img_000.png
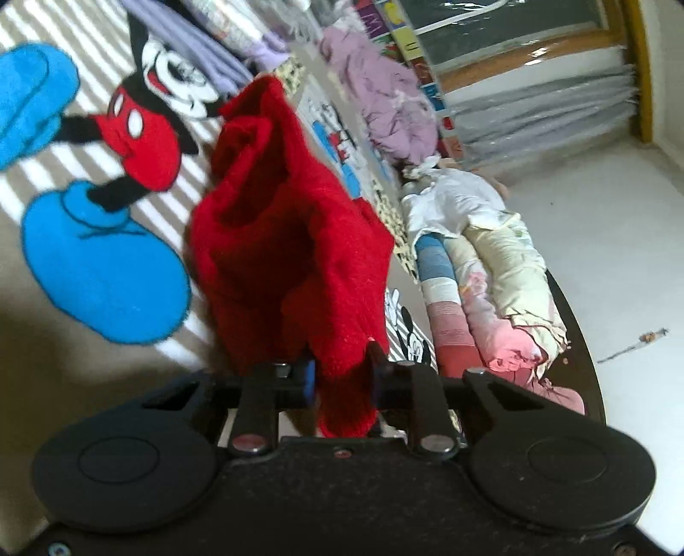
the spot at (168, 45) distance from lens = 217 millimeters.
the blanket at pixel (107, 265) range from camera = 132 millimeters.
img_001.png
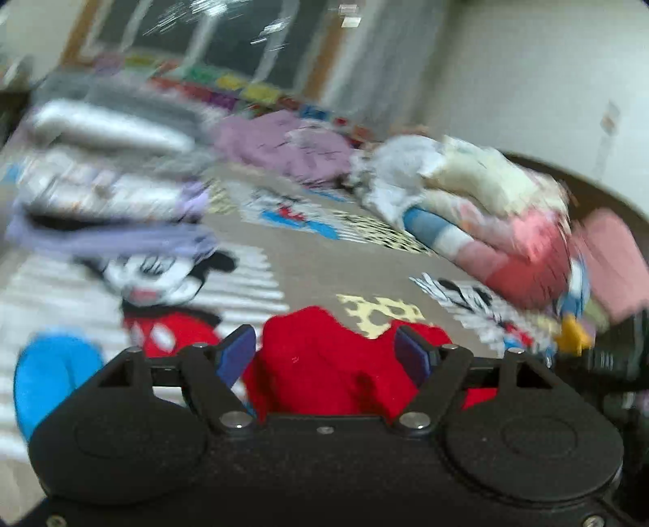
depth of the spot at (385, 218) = 1050 millimeters.
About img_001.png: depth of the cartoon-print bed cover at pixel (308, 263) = 456 millimeters.
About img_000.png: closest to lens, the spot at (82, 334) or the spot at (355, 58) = The spot at (82, 334).
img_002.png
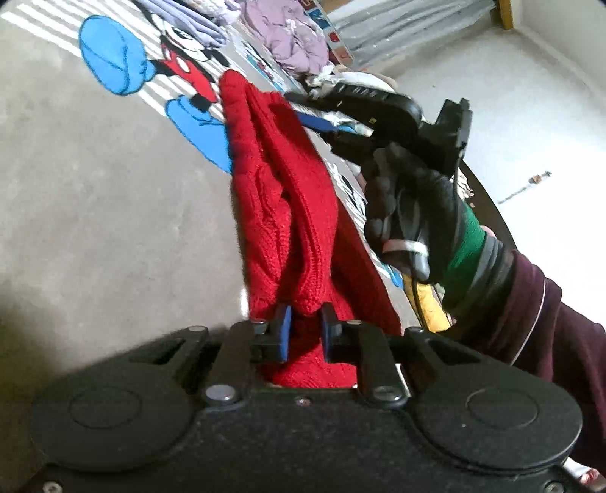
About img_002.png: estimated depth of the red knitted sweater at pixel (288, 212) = 187 millimeters.
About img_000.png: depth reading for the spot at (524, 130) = 1484 millimeters.
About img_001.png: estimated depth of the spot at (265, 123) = 1403 millimeters.
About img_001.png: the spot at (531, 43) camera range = 1094 millimeters.
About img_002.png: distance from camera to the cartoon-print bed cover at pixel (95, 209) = 90 millimeters.
